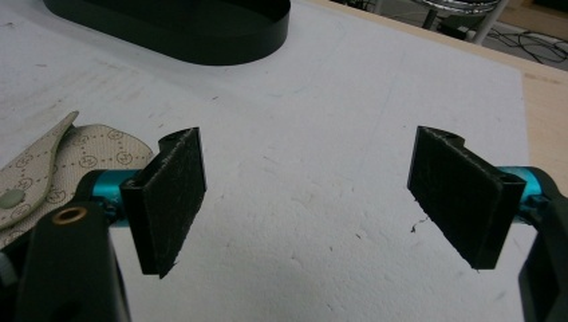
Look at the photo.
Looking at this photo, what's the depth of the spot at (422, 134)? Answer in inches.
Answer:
Roughly 3.9 in.
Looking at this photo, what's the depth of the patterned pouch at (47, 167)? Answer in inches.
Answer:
Roughly 5.8 in.
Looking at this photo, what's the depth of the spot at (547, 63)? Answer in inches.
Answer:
Roughly 65.4 in.
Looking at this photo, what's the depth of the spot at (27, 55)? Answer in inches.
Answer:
Roughly 10.3 in.
